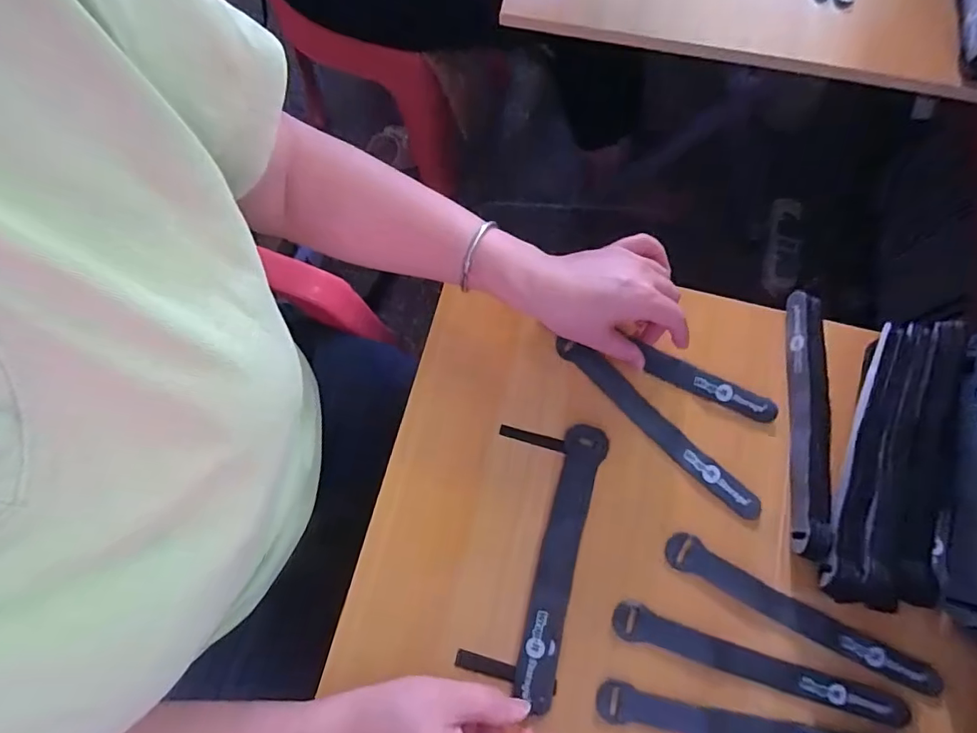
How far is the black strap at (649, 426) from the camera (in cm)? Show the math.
Edges: (561, 338), (758, 518)
True span ≈ 20.3 cm
Span in the image = √((758 - 561)² + (518 - 338)²) = 267 px
Focal length ≈ 500 px
Distance from the camera = focal length · true span / span in the image = 500 · 20.3 / 267 = 38.0 cm
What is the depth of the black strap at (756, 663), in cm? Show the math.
Edges: (613, 616), (912, 715)
True span ≈ 22.2 cm
Span in the image = √((912 - 613)² + (715 - 616)²) = 315 px
Distance from the camera = focal length · true span / span in the image = 500 · 22.2 / 315 = 35.2 cm
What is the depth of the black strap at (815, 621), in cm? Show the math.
Edges: (667, 542), (944, 689)
True span ≈ 22.0 cm
Span in the image = √((944 - 667)² + (689 - 542)²) = 314 px
Distance from the camera = focal length · true span / span in the image = 500 · 22.0 / 314 = 35.0 cm
